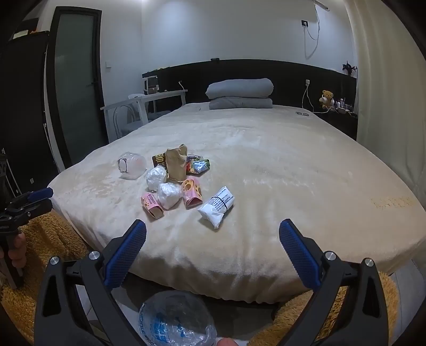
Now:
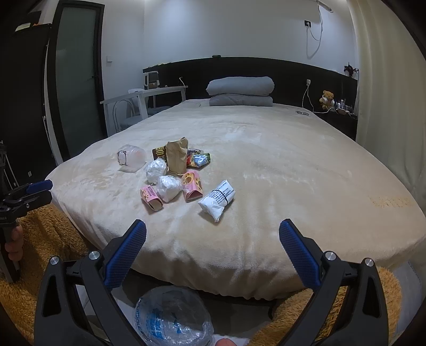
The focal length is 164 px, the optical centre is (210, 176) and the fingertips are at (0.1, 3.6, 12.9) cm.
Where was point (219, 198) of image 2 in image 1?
[218, 205]
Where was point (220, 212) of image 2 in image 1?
[219, 219]
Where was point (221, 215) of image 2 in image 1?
[221, 221]
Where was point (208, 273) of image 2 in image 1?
[209, 278]
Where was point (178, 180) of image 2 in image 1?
[178, 187]
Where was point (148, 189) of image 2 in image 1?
[149, 197]
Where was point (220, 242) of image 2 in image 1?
[219, 249]
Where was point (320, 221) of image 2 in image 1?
[321, 225]
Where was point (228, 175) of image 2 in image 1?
[228, 181]
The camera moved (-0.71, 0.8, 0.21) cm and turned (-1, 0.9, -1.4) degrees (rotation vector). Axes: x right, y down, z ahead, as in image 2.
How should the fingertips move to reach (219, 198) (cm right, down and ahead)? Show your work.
Same point in image 1: (218, 205)
Lens distortion: small
Corrected for the turn = (218, 205) rotated by (1, -0.9, 1.4) degrees = (215, 202)
Disparity in x = 215 - 219 = -4 px, too small to triangulate
Depth by eye: about 29.0 cm
Right of the camera = (x - centre x) * depth / focal length = (219 - 210) * 29.0 / 164 = 1.6 cm
Down from the camera = (y - centre y) * depth / focal length = (198 - 176) * 29.0 / 164 = 3.9 cm
From the fingertips = (right, down, depth) - fingertips = (1.6, 3.9, 29.0) - (0.1, 3.6, 12.9) = (1.5, 0.3, 16.1) cm
Between the fingers? no
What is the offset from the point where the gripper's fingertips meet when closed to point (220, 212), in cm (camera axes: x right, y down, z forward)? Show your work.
Same point in image 1: (219, 219)
Lens distortion: small
Corrected for the turn = (219, 219) rotated by (1, -0.9, 1.4) degrees = (215, 216)
Disparity in x = 215 - 220 = -5 px, too small to triangulate
Depth by eye: about 27.9 cm
Right of the camera = (x - centre x) * depth / focal length = (220 - 210) * 27.9 / 164 = 1.7 cm
Down from the camera = (y - centre y) * depth / focal length = (212 - 176) * 27.9 / 164 = 6.1 cm
From the fingertips = (right, down, depth) - fingertips = (1.7, 6.1, 27.9) - (0.1, 3.6, 12.9) = (1.6, 2.5, 15.0) cm
Between the fingers? no
